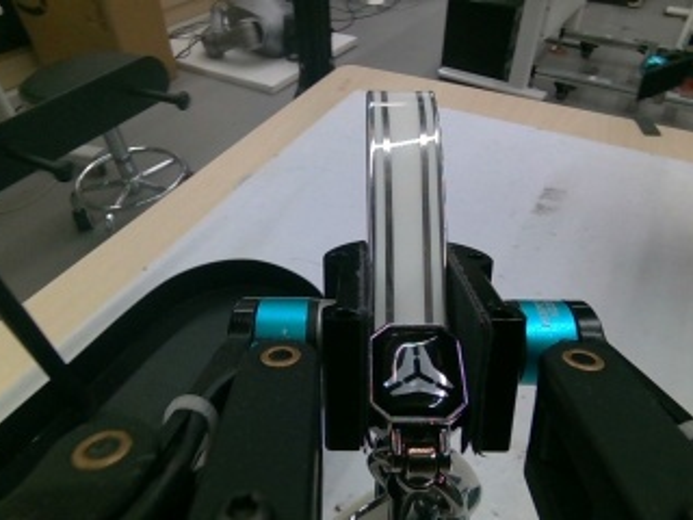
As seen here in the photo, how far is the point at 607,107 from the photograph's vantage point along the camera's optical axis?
6.421 feet

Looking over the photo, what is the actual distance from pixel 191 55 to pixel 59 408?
7.982 feet

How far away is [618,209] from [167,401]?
1.437 ft

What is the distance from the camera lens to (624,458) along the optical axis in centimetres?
4.9

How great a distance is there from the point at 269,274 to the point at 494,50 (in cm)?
200.2

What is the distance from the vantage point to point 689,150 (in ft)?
1.789

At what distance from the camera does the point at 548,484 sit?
70mm

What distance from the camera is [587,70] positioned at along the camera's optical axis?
7.028 feet

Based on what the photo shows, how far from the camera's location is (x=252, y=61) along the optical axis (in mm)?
2283

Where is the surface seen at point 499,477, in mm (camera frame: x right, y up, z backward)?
(92, -130, -278)

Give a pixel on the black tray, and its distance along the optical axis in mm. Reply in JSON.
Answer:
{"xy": [148, 315], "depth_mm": 353}

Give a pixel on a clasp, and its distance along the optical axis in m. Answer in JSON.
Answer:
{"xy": [416, 375], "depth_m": 0.082}

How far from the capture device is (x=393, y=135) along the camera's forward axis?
0.100 m

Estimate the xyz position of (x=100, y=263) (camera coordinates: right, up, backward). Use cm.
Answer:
(-23.2, -0.3, -44.8)

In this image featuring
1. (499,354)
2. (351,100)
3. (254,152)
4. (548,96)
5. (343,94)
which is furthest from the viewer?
(548,96)

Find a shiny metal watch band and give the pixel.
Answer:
(403, 204)

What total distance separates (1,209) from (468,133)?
1.640m

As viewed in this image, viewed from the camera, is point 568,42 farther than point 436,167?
Yes

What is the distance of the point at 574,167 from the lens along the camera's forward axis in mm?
509

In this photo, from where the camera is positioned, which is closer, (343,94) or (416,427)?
(416,427)
